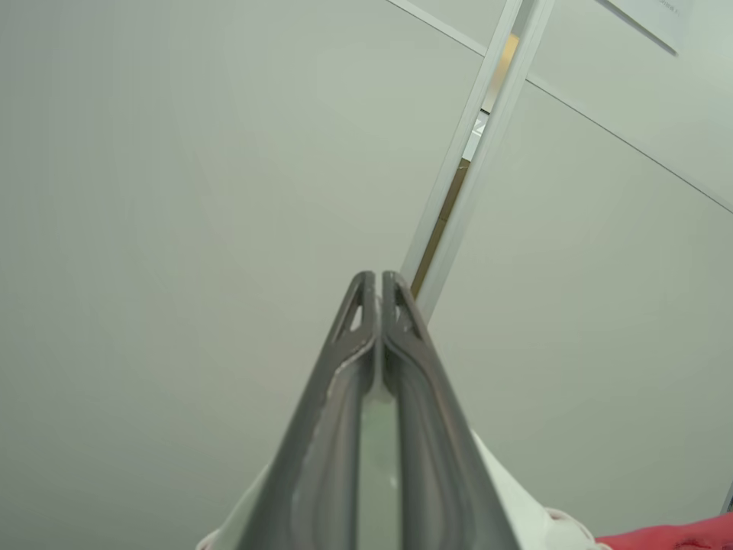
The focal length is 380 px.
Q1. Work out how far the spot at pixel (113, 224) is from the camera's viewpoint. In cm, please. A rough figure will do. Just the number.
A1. 59

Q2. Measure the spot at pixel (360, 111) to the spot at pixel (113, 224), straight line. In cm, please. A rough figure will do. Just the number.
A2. 45

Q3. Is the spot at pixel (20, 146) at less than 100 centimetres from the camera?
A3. yes

